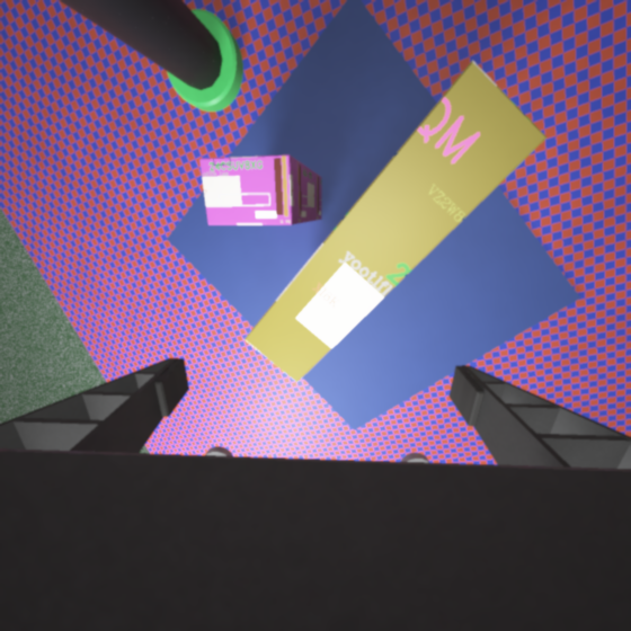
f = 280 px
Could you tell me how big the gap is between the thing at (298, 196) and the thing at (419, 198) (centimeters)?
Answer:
3.3 centimeters
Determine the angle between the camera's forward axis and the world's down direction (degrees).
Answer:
23 deg
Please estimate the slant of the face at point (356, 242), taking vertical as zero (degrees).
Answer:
90 deg
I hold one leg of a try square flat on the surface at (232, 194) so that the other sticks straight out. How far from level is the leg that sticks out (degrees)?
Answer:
90 deg
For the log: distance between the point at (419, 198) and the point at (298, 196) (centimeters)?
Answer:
13.5 centimeters
